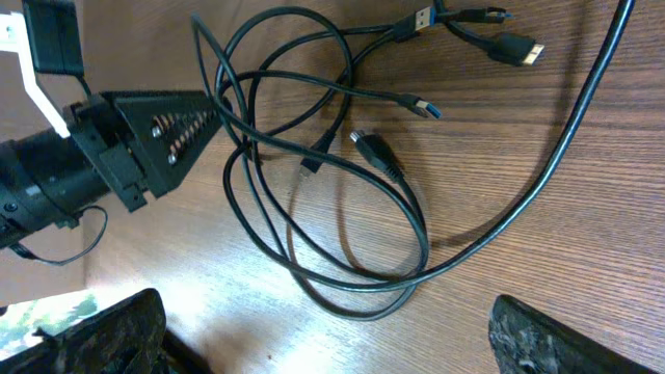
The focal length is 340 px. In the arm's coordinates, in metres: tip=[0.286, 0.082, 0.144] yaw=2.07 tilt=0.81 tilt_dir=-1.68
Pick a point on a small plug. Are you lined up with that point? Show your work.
Small plug: at (372, 147)
Where the gripper would land if it went straight down: (488, 242)
Gap right in the picture ~ -0.085 m
Gap up in the picture ~ 0.065 m
Picture right, in the arm's axes = (cos(yaw), sin(yaw)) = (cos(2.07), sin(2.07)) = (-0.479, 0.878)
Picture up, in the arm's axes = (-sin(yaw), cos(yaw)) = (-0.878, -0.479)
Move = gap right * picture right + gap up * picture up = -0.085 * (-0.479, 0.878) + 0.065 * (-0.878, -0.479) = (-0.016, -0.106) m
Target = tip + move = (0.286, 0.082) + (-0.016, -0.106) = (0.270, -0.024) m
Length of the move = sqrt((-0.016)**2 + (-0.106)**2) = 0.107 m
Lined up (within 0.02 m)? 0.107 >= 0.02, so no
